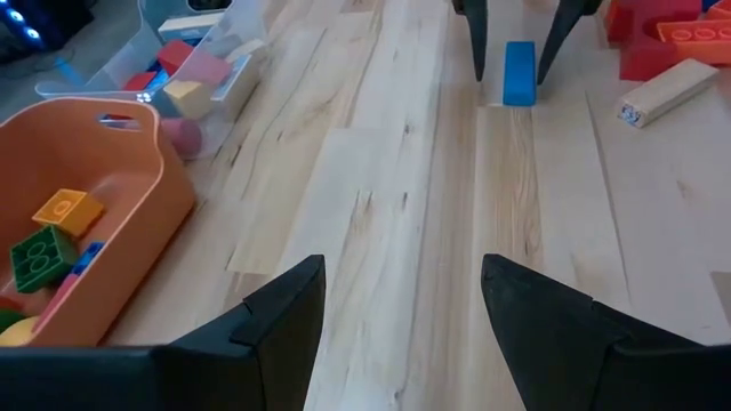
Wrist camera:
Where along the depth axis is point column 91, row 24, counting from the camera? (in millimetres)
about 2889 millimetres
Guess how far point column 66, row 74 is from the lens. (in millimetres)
about 2423 millimetres
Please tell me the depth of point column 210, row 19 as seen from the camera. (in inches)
about 16 inches
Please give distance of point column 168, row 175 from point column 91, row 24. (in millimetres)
about 3621 millimetres
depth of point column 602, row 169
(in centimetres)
about 26 centimetres
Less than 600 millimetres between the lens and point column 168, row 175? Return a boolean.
true
